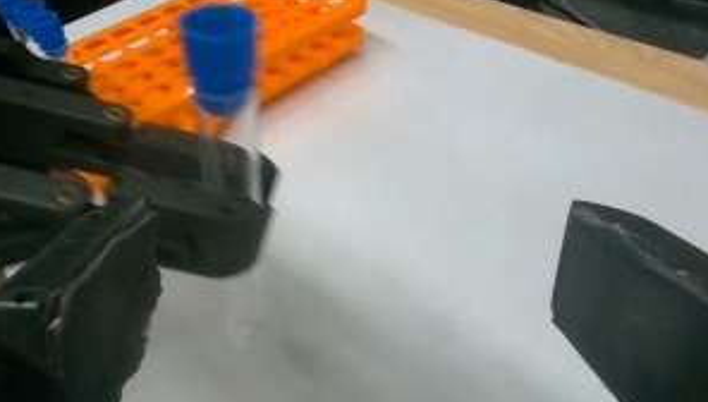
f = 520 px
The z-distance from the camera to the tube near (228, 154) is 0.119 m.
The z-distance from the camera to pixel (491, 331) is 0.250 m.
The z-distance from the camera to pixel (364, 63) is 0.415 m.
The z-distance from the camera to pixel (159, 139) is 0.140 m.
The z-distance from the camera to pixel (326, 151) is 0.342 m.
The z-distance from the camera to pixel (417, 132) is 0.354 m.
